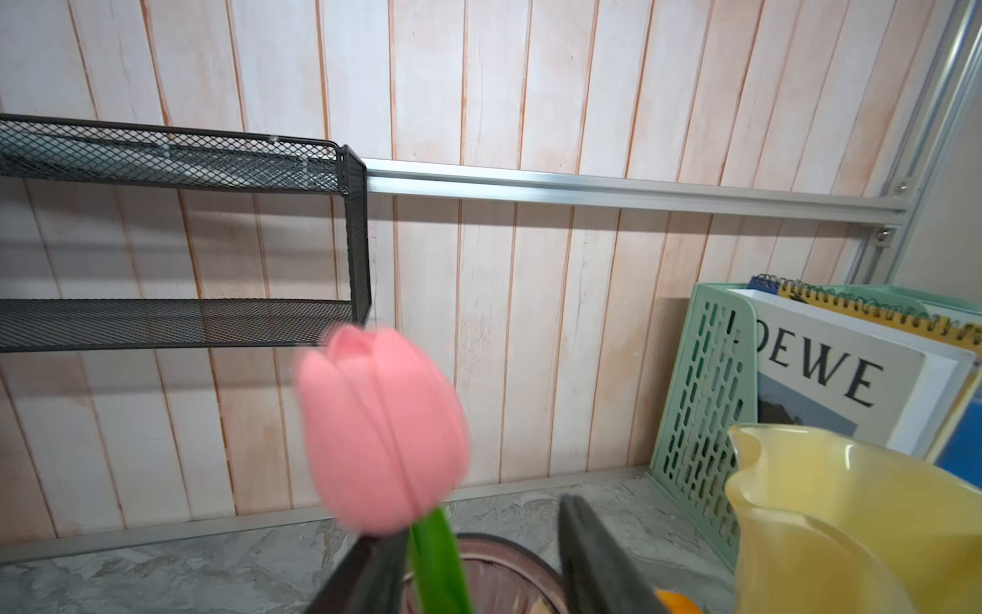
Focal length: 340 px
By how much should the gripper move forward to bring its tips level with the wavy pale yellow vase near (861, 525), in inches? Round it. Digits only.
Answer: 3
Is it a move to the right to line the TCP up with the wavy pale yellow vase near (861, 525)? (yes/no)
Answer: yes
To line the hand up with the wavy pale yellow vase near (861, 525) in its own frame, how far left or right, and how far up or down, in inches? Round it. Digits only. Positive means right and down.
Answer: [10, 5]
